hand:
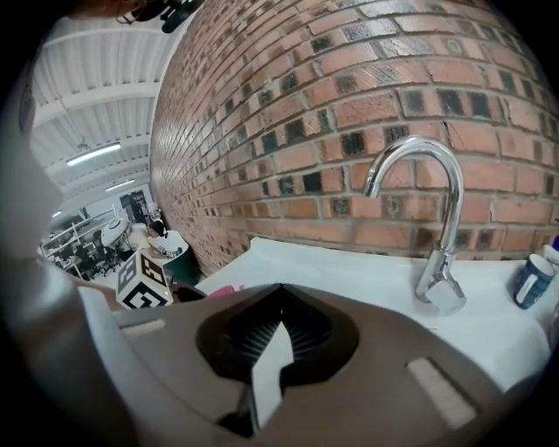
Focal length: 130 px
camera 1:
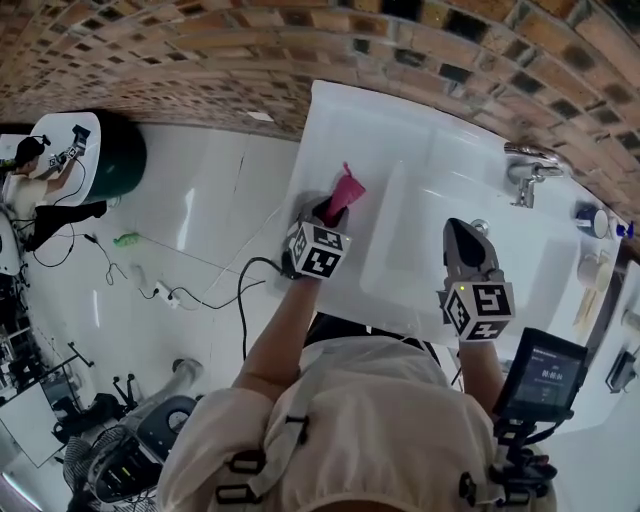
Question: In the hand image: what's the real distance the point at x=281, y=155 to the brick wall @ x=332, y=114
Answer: Approximately 14.8 cm

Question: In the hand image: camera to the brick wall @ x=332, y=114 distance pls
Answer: Approximately 20.5 cm

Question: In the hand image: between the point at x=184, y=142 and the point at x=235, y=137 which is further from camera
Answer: The point at x=184, y=142

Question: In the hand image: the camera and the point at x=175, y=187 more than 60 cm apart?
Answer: Yes

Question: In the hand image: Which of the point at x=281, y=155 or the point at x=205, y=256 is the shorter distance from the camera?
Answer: The point at x=281, y=155

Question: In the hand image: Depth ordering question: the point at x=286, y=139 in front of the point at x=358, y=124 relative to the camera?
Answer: No

